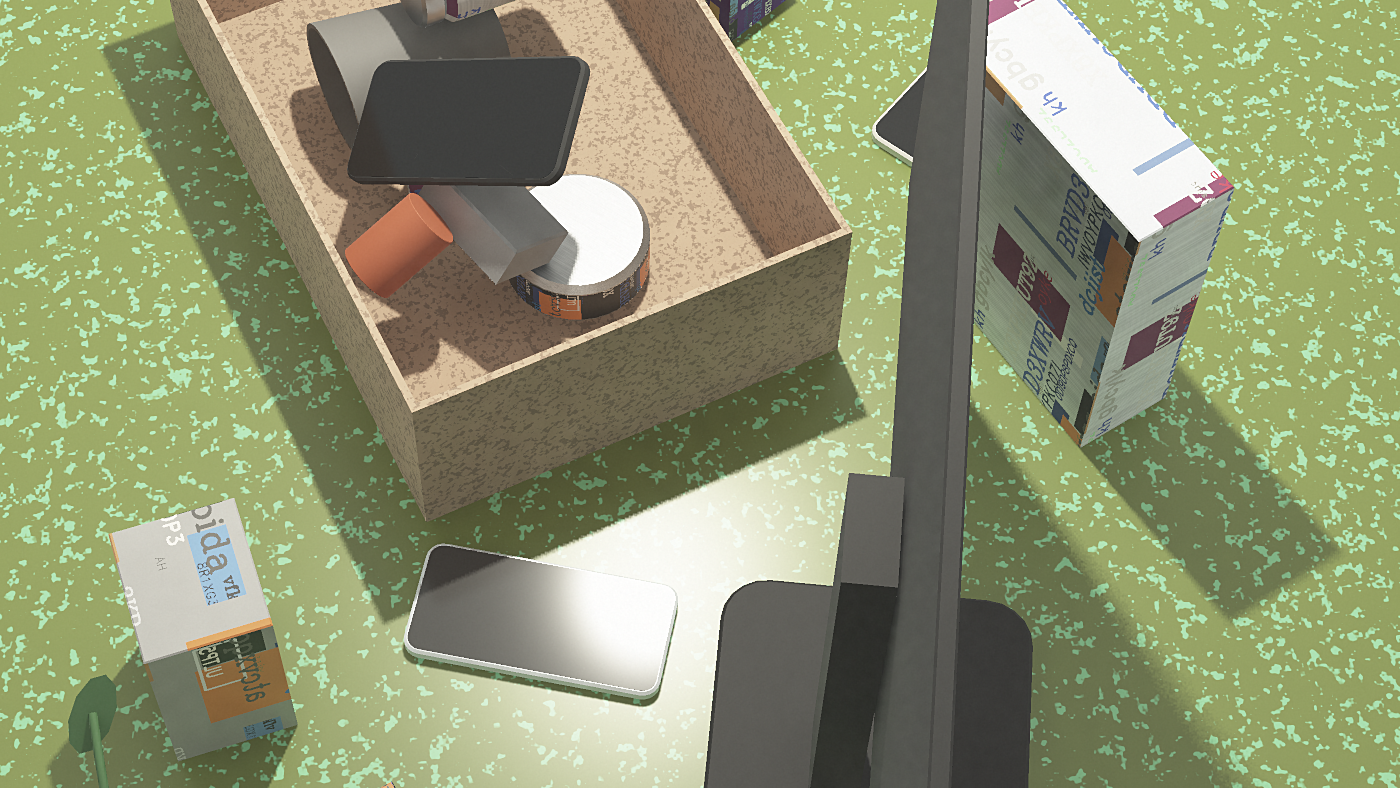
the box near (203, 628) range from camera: 1.3 meters
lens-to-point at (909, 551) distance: 1.1 meters
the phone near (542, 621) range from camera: 1.5 meters
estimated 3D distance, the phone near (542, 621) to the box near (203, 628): 0.2 meters
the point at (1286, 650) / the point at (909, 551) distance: 0.4 meters
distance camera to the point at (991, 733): 1.4 meters
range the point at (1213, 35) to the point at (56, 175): 0.7 meters
